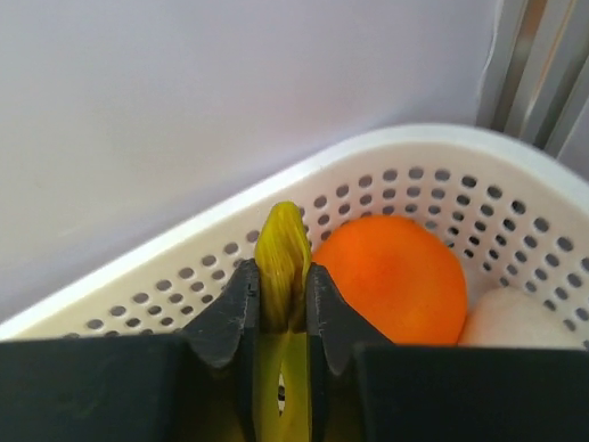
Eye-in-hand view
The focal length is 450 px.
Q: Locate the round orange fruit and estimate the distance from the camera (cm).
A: x=395, y=281, 18.8 centimetres
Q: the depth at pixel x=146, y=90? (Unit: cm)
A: 15.3 centimetres
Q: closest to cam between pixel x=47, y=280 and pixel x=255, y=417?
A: pixel x=255, y=417
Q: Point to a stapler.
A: stapler not found
